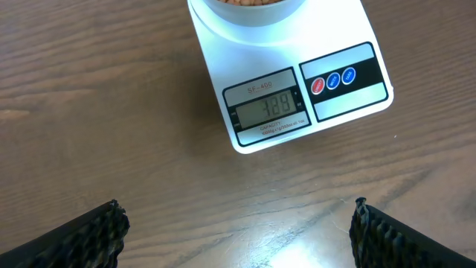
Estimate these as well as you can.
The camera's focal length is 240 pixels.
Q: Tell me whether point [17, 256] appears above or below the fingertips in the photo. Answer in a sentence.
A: Point [17, 256] appears below the fingertips in the photo.
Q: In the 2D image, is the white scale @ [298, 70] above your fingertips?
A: Yes.
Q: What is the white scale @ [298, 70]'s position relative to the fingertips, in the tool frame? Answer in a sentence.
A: Using the gripper's own axes, the move from the fingertips to the white scale is 5.3 centimeters right, 2.9 centimeters up and 14.9 centimeters forward.
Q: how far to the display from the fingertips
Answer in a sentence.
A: Distance from the claw tips to the display is estimated at 13.9 centimeters.
